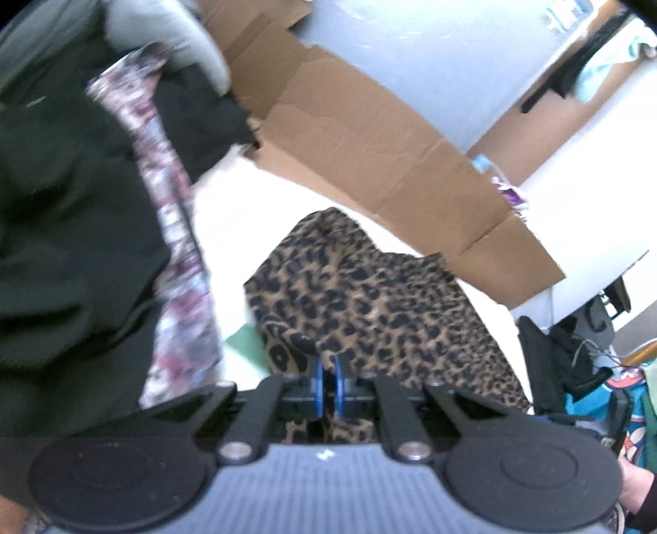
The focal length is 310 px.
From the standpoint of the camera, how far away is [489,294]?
64.5 centimetres

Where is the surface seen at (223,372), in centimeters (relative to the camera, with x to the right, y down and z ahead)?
(-7.9, 6.5, 20.6)

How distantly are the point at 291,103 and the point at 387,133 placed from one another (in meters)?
0.183

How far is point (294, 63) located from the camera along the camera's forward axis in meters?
0.425

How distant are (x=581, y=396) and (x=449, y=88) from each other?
85.6cm

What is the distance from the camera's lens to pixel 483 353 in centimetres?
45.9

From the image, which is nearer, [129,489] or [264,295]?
[129,489]

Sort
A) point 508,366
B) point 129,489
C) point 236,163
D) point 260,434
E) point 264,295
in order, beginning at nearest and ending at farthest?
point 129,489, point 260,434, point 264,295, point 236,163, point 508,366

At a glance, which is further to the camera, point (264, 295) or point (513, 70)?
point (513, 70)

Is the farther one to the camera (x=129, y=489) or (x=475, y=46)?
(x=475, y=46)

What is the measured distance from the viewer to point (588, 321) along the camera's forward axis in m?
0.834

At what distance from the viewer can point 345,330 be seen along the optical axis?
12.01 inches

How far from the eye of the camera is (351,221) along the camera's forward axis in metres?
0.417

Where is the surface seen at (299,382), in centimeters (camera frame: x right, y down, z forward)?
(-1.1, 3.3, 9.8)

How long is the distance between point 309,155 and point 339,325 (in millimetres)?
375

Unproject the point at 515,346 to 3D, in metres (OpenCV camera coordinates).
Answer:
(0.410, 0.140, 0.585)

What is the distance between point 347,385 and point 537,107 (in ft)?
2.920

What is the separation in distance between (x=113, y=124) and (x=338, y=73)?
1.298 ft

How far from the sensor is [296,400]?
3.50 inches

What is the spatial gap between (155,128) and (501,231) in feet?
1.945

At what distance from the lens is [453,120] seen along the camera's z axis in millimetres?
493

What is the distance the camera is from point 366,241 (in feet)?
1.394

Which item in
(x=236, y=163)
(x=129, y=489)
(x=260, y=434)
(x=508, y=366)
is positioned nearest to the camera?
(x=129, y=489)
